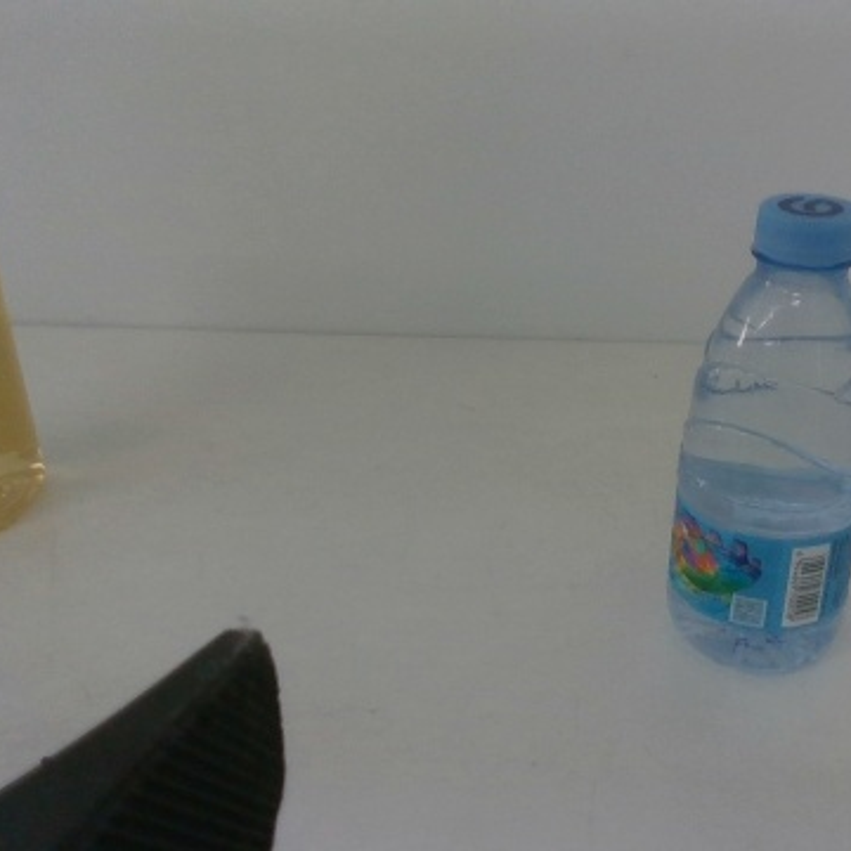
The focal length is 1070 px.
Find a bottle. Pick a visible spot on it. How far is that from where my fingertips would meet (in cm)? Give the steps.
Where the fingertips would meet: pixel (601, 719), depth ≈ 11.9 cm
Bottle: pixel (774, 469), depth ≈ 34.1 cm
Ahead = object depth - fingertip depth = 34.1 - 11.9 = 22.2 cm
Right of the fingertips ≈ 6.9 cm
Down from the fingertips ≈ -2.0 cm
Total distance = √(ahead² + right² + down²) = √(22.2² + 6.9² + (-2.0)²) = 23.3 cm
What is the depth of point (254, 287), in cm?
63.4
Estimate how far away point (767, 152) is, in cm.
59.2
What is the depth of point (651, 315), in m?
0.640
